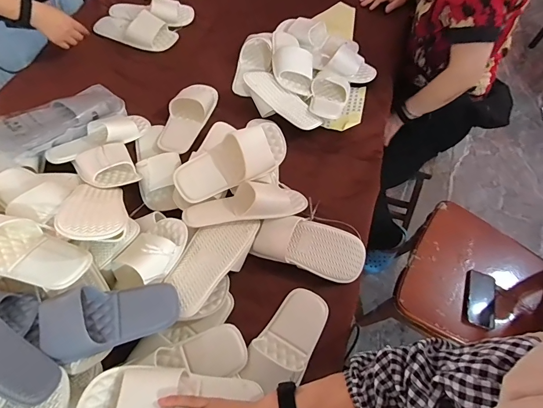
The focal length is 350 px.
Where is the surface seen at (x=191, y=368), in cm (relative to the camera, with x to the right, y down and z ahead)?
(-12.7, 25.9, 55.2)

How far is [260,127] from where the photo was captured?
0.73 metres

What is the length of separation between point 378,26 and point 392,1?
0.10 meters

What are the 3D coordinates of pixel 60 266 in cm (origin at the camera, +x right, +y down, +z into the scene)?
(-32.8, 9.7, 54.5)

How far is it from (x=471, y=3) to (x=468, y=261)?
2.289 feet

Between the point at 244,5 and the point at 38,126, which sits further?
the point at 244,5

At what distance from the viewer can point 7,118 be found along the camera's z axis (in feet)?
2.51

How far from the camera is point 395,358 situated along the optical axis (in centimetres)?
39.9

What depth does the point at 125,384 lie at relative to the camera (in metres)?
0.47

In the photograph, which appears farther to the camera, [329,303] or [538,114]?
[538,114]

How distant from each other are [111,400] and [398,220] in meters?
1.31

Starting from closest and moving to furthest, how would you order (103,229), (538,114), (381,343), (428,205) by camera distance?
(103,229) < (381,343) < (428,205) < (538,114)

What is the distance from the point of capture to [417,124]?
105.3 cm

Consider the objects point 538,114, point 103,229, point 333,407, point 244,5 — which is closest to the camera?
point 333,407

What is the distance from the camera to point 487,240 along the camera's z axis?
3.572 ft

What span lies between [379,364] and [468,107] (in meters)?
0.92

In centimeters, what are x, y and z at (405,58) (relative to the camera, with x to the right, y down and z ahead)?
(41.6, -45.3, 108.7)

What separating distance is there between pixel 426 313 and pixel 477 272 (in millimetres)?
213

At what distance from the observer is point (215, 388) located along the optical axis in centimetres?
51.2

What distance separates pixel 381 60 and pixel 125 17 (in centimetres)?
74.9

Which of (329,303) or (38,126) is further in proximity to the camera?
(38,126)

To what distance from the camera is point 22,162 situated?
2.401ft

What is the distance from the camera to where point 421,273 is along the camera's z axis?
1.05 meters
